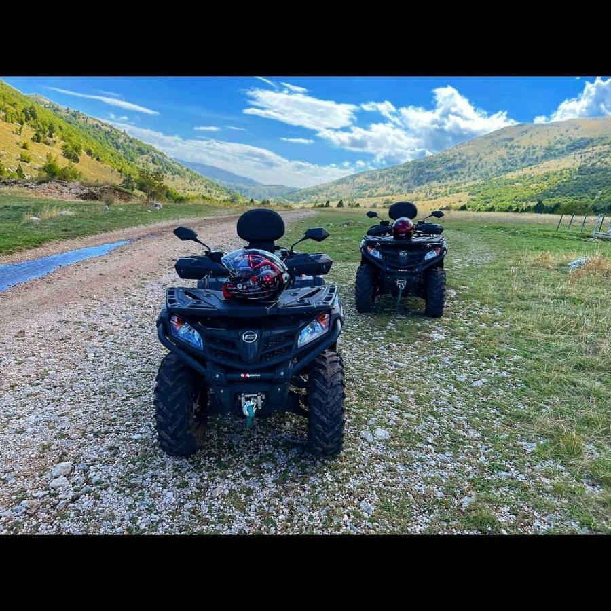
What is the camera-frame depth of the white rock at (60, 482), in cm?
291.2
